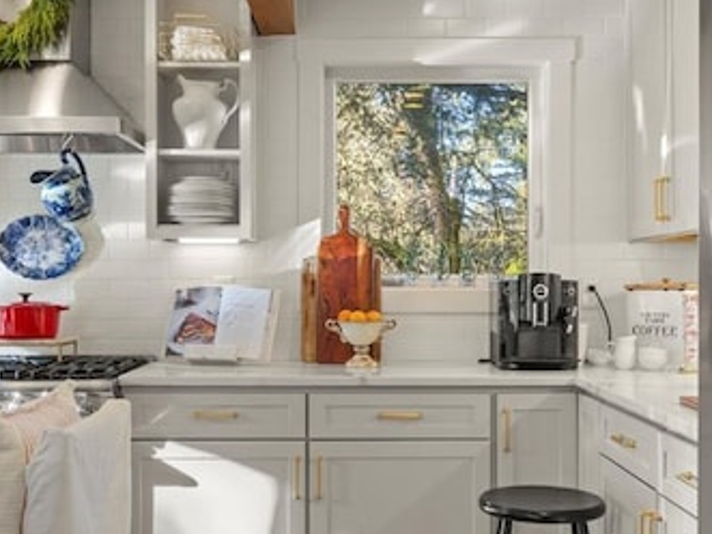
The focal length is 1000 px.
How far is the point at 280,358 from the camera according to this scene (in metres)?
3.81

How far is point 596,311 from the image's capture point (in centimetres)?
383

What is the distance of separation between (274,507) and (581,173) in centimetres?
172

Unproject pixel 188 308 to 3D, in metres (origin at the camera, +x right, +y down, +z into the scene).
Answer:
(-0.63, 0.16, 3.75)

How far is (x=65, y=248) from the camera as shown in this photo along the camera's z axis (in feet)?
12.5

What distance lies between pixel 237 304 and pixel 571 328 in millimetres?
1208

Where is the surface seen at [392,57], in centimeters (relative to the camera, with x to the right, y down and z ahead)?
(14, -80, 386)

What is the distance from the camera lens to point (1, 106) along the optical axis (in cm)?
345

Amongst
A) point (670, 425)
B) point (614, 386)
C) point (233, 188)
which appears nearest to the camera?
point (670, 425)

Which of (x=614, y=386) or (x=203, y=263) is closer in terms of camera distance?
(x=614, y=386)

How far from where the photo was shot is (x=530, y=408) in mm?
3213

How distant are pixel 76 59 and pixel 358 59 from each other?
1.04m

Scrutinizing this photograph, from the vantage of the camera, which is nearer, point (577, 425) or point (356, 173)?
point (577, 425)

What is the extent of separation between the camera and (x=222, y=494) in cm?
319

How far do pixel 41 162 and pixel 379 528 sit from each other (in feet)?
6.19

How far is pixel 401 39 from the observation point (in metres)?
3.85

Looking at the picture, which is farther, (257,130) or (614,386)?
(257,130)

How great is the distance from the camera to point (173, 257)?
3837mm

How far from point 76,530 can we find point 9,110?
2.33m

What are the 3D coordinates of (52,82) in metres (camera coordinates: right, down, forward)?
(-1.06, -0.64, 3.53)

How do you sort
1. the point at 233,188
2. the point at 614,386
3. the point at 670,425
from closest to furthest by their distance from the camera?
the point at 670,425, the point at 614,386, the point at 233,188

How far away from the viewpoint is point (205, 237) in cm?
361

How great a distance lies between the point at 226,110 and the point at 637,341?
5.59 ft
